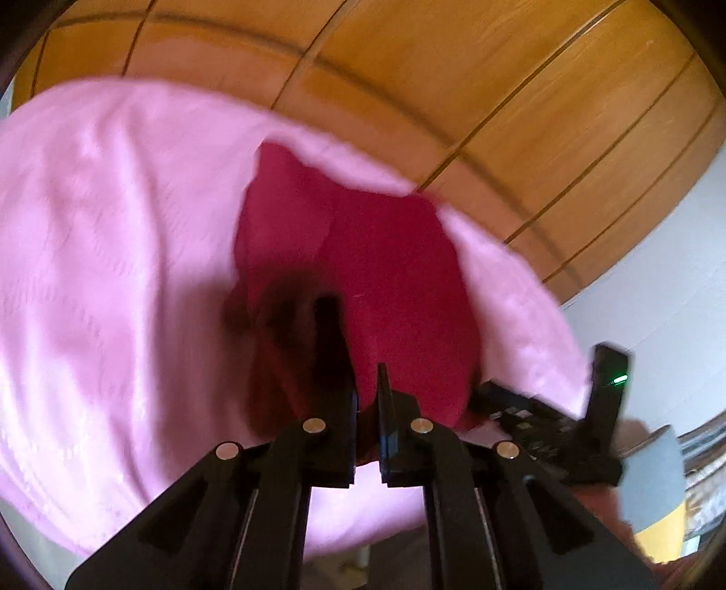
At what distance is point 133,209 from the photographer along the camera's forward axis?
6.13 inches

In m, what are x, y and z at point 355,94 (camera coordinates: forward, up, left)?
(0.436, 0.412, 0.016)

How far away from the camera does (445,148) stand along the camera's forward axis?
0.55 meters

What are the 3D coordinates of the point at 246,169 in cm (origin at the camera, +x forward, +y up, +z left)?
(27.5, 15.4, 13.5)

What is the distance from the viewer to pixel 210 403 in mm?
134

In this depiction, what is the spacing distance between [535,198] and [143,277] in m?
0.91

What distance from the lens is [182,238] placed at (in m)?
0.18

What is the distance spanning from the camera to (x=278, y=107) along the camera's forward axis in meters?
0.43

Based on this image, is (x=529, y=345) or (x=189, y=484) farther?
(x=529, y=345)

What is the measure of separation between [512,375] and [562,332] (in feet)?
2.06

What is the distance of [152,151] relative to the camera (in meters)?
0.20

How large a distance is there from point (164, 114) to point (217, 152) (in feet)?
0.40

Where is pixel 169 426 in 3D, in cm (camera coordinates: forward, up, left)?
(11.1, -6.6, 10.4)

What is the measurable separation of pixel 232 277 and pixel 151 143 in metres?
0.21

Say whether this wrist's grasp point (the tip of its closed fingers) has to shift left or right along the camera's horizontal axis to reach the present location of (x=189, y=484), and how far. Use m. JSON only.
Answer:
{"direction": "left", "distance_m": 0.043}

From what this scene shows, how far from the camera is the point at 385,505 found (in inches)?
6.21

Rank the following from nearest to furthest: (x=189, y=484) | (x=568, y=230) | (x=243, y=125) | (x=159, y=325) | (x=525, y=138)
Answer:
(x=189, y=484), (x=159, y=325), (x=243, y=125), (x=525, y=138), (x=568, y=230)

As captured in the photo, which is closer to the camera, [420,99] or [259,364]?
[259,364]

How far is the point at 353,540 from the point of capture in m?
0.13

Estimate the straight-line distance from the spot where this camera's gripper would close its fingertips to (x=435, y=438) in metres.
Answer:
0.06

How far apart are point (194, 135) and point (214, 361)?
0.956 ft

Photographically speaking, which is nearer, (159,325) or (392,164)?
(159,325)

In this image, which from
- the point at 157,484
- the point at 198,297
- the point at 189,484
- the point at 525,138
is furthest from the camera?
the point at 525,138

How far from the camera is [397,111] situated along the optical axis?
474mm

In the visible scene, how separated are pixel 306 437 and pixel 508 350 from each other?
1.413 feet

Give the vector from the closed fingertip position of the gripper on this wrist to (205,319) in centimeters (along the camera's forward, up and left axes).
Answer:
(3.1, 2.4, 10.3)

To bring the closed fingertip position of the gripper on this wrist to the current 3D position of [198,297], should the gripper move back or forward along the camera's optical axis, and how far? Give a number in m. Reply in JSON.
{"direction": "forward", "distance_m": 0.035}
